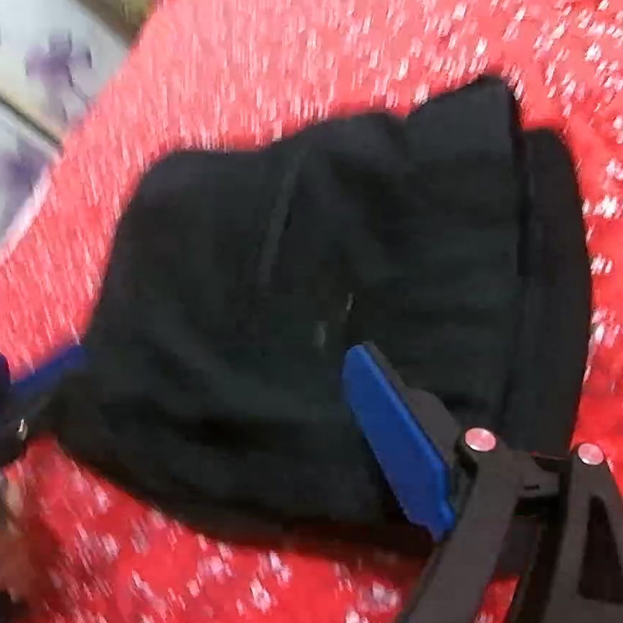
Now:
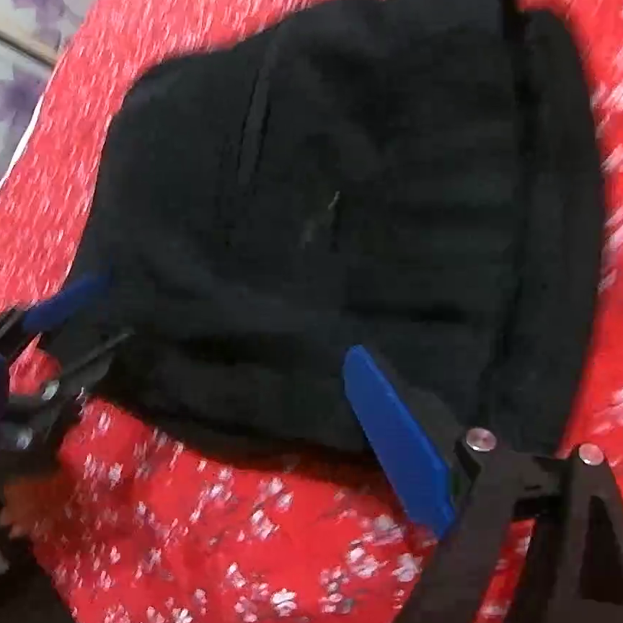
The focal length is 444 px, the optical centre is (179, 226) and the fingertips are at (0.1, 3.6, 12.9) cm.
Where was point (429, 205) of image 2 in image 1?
[435, 309]
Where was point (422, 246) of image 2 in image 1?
[427, 345]
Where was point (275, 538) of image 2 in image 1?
[274, 608]
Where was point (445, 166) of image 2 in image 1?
[452, 276]
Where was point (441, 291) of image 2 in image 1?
[442, 383]
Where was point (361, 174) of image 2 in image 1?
[373, 280]
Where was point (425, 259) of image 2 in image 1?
[428, 356]
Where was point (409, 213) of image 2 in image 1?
[416, 317]
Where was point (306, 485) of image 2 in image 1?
[305, 563]
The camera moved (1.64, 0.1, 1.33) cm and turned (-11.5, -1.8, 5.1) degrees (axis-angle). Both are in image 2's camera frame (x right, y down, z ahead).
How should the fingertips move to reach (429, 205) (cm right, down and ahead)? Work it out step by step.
In image 1: (435, 309)
Lens distortion: too large to triangulate
Depth: about 12.3 cm
Right of the camera: about 7.8 cm
Down from the camera: about -0.7 cm
From the fingertips = (right, down, depth) - fingertips = (7.8, -0.7, 12.3) - (0.1, 3.6, 12.9) = (7.7, -4.3, -0.6) cm
Between the fingers? no
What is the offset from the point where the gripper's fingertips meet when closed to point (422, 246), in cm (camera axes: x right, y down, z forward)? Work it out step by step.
In image 1: (427, 345)
Lens distortion: too large to triangulate
Depth: about 12.2 cm
Right of the camera: about 7.5 cm
Down from the camera: about 0.6 cm
From the fingertips = (right, down, depth) - fingertips = (7.5, 0.6, 12.2) - (0.1, 3.6, 12.9) = (7.4, -3.0, -0.7) cm
Between the fingers? no
